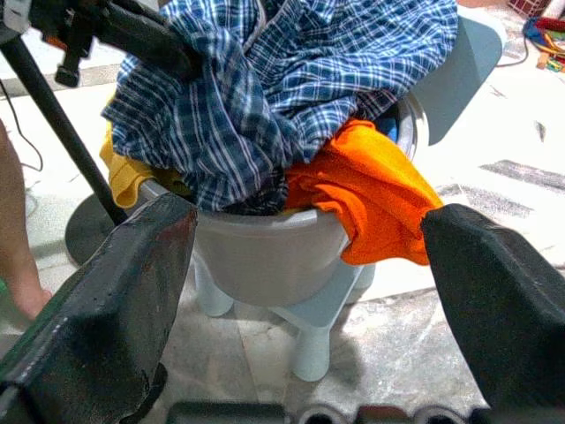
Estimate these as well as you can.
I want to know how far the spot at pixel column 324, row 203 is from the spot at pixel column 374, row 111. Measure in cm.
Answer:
13.2 cm
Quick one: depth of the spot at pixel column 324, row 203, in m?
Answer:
0.314 m
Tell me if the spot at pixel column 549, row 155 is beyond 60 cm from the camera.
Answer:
Yes
